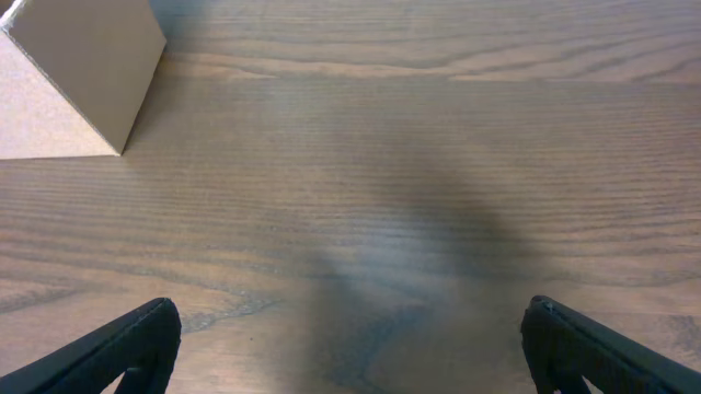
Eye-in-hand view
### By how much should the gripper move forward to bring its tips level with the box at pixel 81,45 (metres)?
0.157

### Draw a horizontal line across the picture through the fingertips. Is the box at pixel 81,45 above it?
yes

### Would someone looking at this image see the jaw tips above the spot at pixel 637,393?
yes

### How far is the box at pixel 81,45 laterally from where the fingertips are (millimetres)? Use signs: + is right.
-161

